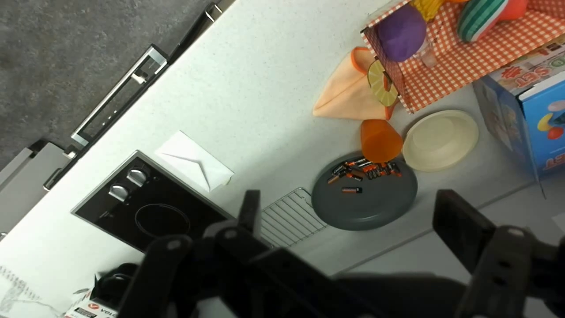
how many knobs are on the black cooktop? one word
Two

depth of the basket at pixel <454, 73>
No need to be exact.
approx. 55 centimetres

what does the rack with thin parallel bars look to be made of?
It looks like metal wire.

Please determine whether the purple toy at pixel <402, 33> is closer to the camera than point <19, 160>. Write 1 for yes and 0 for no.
1

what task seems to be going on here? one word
Sorting

